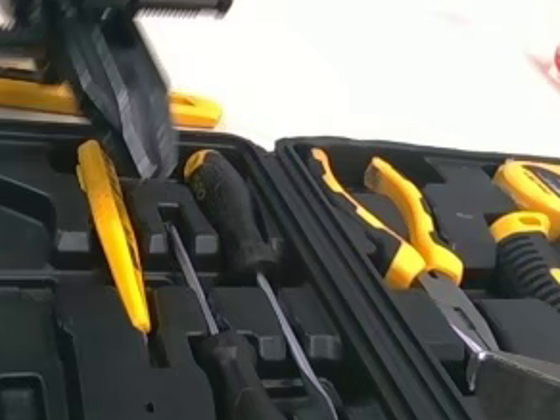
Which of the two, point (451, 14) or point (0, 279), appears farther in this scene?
point (451, 14)

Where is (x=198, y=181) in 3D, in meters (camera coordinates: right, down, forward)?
(-0.035, -0.012, 0.326)

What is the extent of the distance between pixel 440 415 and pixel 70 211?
0.501 ft

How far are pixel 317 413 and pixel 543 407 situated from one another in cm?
15.4

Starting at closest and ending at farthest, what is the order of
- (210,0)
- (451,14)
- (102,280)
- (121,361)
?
(121,361)
(102,280)
(210,0)
(451,14)

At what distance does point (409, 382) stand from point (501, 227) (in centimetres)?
13.1

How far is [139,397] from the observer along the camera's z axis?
0.218 meters

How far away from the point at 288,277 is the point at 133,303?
7.2 centimetres

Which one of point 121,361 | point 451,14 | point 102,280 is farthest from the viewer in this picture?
point 451,14

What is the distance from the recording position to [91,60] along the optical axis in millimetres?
286

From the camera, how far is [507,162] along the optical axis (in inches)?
16.41

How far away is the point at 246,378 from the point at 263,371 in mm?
21

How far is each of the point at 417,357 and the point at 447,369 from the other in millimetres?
20

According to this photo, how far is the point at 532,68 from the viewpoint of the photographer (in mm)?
682

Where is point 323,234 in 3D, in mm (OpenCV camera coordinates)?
(17, 11, 313)

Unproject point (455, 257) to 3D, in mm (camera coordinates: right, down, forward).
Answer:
(71, 21, 322)

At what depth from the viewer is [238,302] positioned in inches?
10.59

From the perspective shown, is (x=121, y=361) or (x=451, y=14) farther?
(x=451, y=14)

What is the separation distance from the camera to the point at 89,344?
231 mm

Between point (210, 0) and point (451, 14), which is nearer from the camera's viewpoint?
point (210, 0)

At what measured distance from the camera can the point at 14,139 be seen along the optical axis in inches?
12.30

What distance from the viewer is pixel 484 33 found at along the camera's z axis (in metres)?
0.731

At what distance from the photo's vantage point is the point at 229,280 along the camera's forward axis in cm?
29.1
